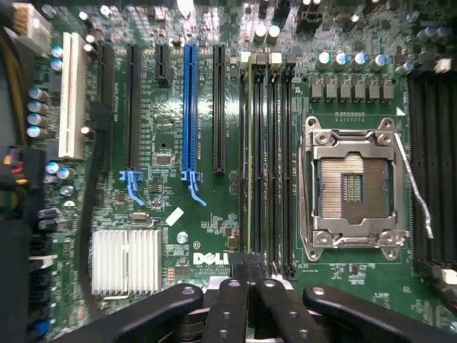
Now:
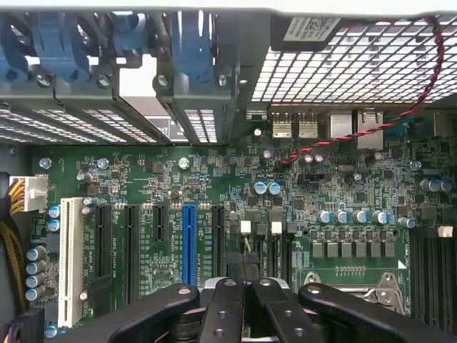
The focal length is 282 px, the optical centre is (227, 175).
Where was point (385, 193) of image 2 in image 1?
[383, 43]
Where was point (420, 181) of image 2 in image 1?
[417, 32]
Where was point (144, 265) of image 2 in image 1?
[145, 109]
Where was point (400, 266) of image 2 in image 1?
[398, 113]
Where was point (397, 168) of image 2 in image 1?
[395, 19]
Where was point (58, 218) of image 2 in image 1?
[60, 57]
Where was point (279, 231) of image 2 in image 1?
[279, 61]
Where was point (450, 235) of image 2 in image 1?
[448, 67]
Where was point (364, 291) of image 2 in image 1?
[363, 133]
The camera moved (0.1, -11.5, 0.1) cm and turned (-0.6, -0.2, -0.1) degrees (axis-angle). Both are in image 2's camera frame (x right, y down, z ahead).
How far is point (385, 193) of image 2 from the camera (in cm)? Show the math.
In image 1: (383, 43)
Lens distortion: small
Without the rotation = (383, 43) rotated by (0.6, 0.2, 0.1) degrees = (385, 39)
Disparity in y = 39 - 193 = -154 px
Pixels from centre = 39 - 175 = -136 px
Depth = (focal length · move down - pixels from centre · move ahead) / disparity = (282 · (-11.5) - (-136) · 0.1) / (-154) = (-3243 - (-13.6)) / (-154) = -3229.4 / (-154) = 21.0 cm
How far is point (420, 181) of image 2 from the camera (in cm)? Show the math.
In image 1: (417, 32)
Lens distortion: small
Without the rotation = (417, 32) rotated by (0.6, 0.2, 0.1) degrees = (420, 28)
Disparity in y = 28 - 181 = -153 px
Pixels from centre = 28 - 175 = -147 px
Depth = (focal length · move down - pixels from centre · move ahead) / disparity = (282 · (-11.5) - (-147) · 0.1) / (-153) = (-3243 - (-14.7)) / (-153) = -3228.3 / (-153) = 21.1 cm
